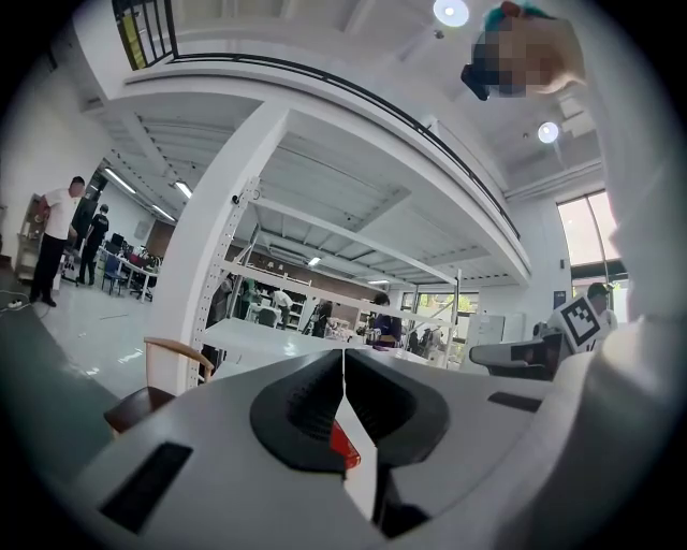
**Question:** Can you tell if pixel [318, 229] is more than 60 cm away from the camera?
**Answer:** yes

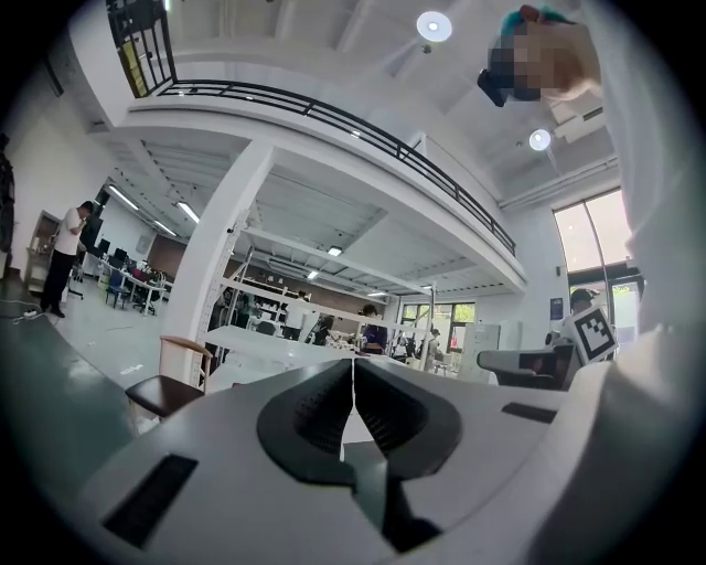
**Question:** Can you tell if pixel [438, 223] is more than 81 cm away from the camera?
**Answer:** yes

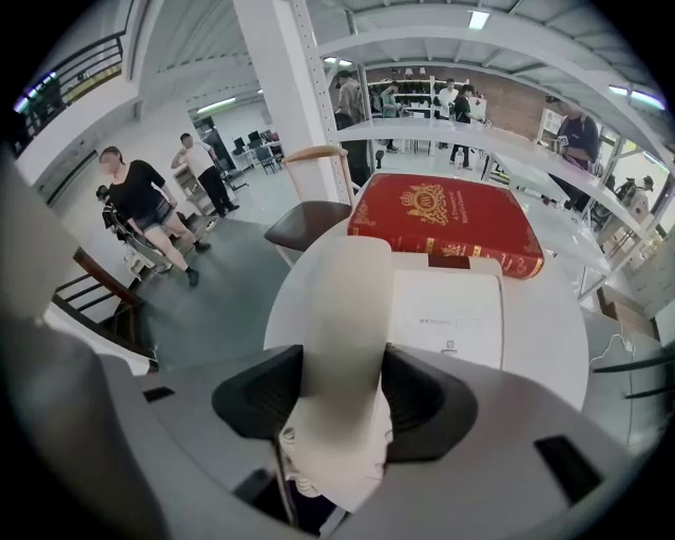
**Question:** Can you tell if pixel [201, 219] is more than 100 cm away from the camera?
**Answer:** yes

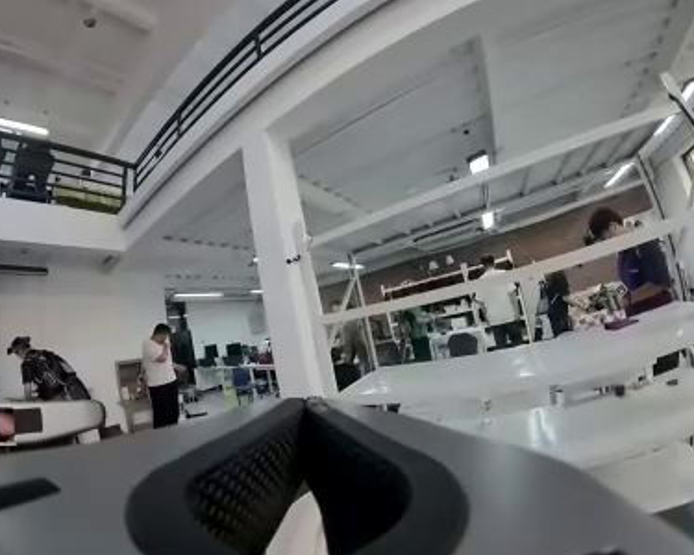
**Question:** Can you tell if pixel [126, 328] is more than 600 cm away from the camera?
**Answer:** no

